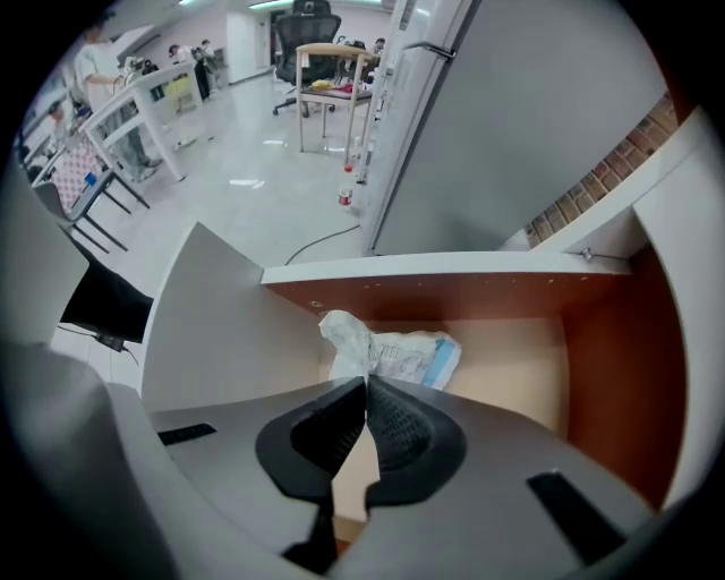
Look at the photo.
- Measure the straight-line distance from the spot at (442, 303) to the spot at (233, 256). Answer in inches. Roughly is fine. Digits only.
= 6
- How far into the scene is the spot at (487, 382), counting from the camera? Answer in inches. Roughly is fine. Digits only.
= 6
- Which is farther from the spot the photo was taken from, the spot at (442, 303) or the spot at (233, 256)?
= spot at (442, 303)
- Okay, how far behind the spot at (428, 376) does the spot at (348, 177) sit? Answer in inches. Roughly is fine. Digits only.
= 35
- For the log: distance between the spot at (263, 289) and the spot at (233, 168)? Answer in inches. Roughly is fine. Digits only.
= 56
